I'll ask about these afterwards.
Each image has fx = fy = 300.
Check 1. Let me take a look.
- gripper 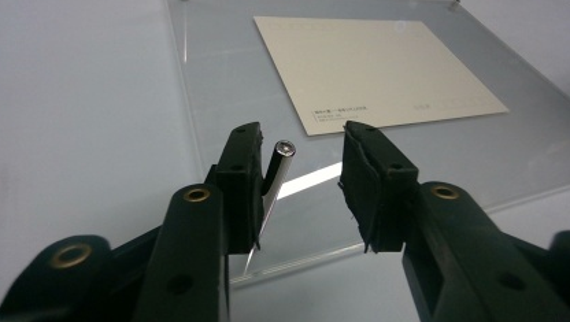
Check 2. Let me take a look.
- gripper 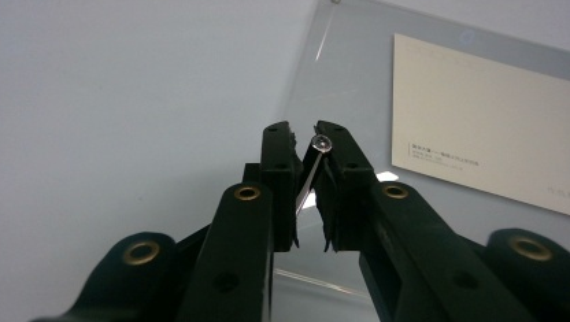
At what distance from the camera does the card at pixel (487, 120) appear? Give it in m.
0.200 m.
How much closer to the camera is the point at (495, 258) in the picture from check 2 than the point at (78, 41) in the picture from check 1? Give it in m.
0.128 m.
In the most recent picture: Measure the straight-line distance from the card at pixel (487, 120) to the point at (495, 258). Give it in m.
0.174 m.
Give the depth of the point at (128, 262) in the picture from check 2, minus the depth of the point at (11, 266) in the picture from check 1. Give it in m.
-0.053 m.
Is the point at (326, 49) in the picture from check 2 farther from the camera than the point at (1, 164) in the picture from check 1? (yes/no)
Yes.
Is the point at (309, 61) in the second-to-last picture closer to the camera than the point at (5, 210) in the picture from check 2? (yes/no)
No.
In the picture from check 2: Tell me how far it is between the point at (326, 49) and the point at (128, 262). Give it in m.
0.201 m.
